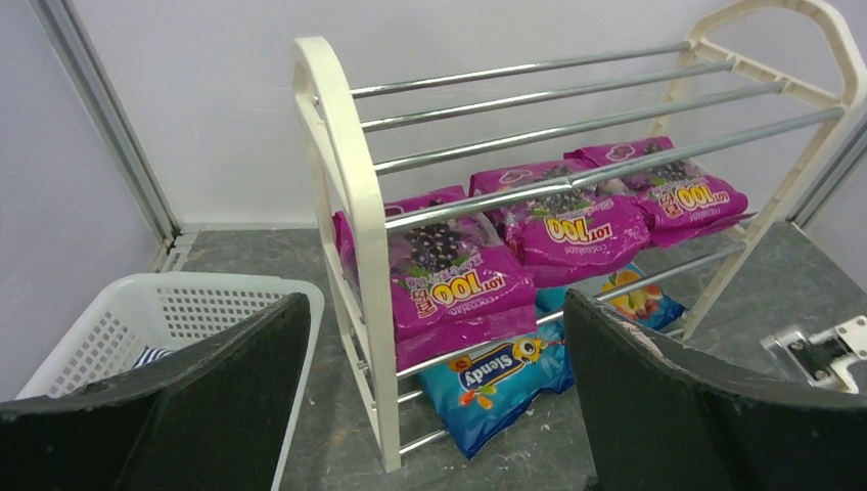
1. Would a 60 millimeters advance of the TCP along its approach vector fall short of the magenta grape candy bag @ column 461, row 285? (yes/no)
Yes.
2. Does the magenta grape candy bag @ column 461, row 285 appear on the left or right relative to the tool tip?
Right.
